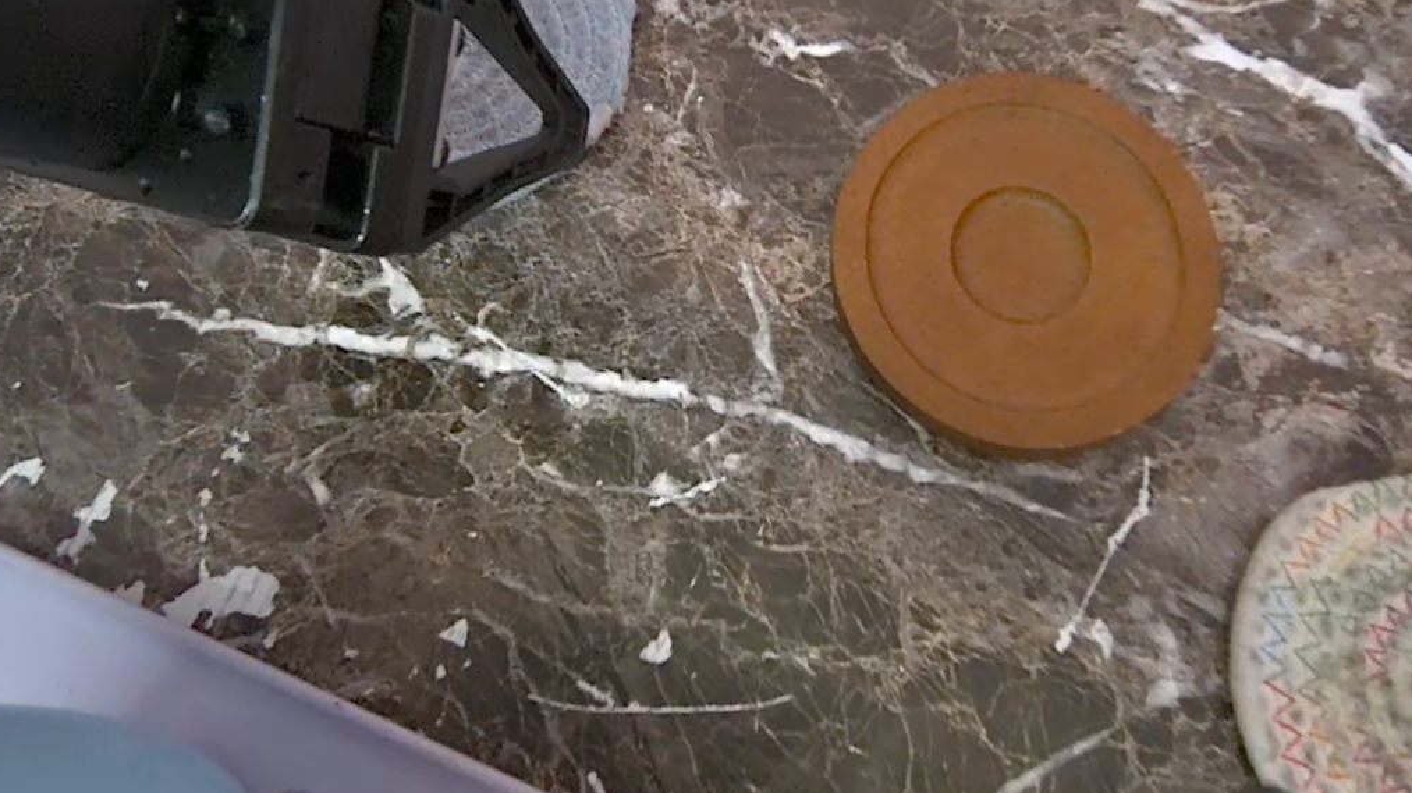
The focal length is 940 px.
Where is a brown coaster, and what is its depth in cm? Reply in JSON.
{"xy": [1021, 237], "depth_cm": 27.0}
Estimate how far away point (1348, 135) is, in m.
0.291
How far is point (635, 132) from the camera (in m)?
0.290
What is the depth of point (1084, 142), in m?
0.278
